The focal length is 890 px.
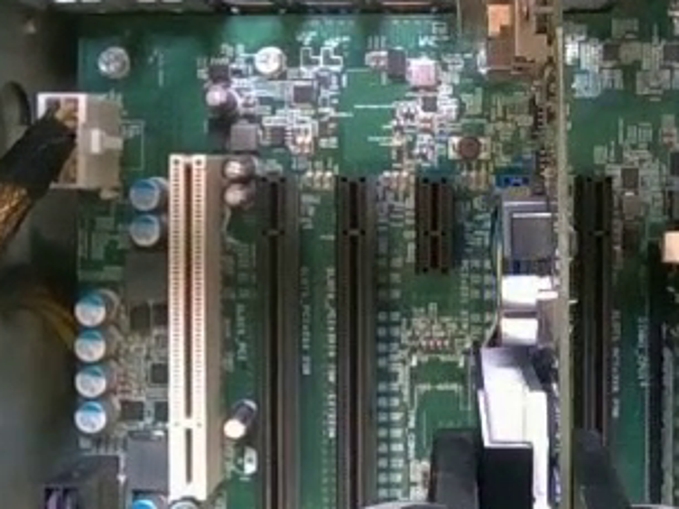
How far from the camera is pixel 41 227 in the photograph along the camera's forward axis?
0.228 m

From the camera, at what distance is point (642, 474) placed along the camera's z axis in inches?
8.87

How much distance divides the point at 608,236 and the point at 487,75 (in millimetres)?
51

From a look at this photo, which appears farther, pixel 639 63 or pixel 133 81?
pixel 133 81

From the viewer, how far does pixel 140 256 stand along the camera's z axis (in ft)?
0.765

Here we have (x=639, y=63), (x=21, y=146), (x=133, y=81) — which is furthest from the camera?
(x=133, y=81)

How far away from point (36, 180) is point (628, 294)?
0.465 ft

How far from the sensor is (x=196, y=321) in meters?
0.224

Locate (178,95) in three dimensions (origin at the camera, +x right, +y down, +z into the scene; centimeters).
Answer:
(-4.2, -4.2, 23.6)

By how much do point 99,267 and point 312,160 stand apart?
0.062 m

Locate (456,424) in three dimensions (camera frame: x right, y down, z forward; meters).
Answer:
(0.030, 0.044, 0.230)

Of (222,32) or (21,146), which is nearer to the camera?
(21,146)

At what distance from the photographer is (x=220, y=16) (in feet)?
0.765

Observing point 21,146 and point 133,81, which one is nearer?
point 21,146

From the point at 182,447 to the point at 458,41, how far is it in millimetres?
122

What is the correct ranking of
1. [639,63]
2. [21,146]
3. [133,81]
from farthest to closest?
[133,81] > [639,63] > [21,146]

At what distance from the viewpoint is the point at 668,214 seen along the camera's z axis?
218 mm

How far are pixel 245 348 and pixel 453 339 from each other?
0.177 ft

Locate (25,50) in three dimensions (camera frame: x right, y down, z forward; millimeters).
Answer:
(-78, -51, 229)

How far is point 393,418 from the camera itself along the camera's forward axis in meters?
0.233

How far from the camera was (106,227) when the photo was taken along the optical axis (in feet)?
0.786

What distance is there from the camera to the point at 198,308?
0.224 metres

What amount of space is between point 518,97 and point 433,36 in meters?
0.027
